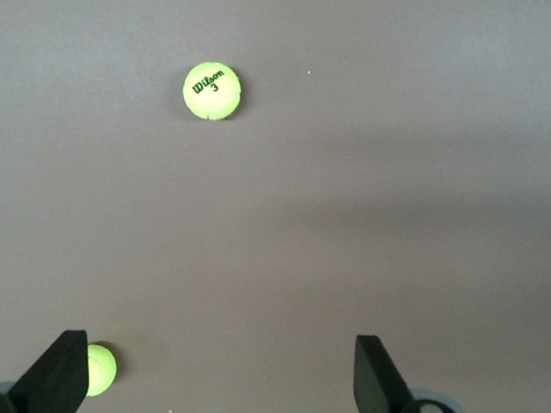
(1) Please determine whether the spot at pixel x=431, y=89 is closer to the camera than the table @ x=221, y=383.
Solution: yep
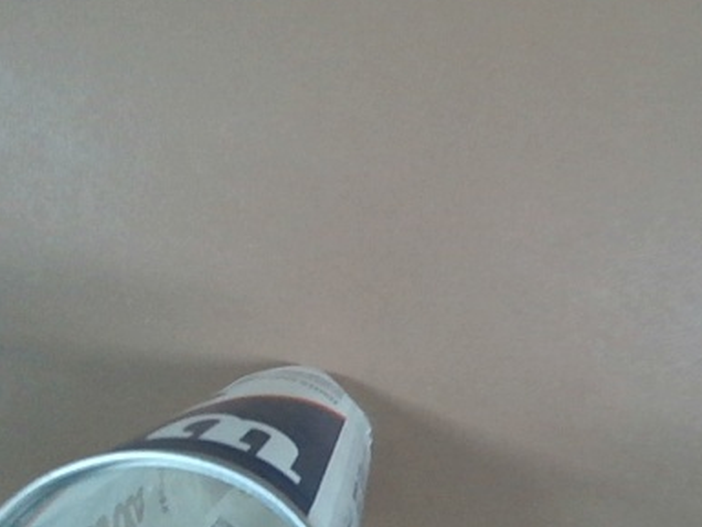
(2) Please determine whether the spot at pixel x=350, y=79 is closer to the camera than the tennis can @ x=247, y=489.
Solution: nope
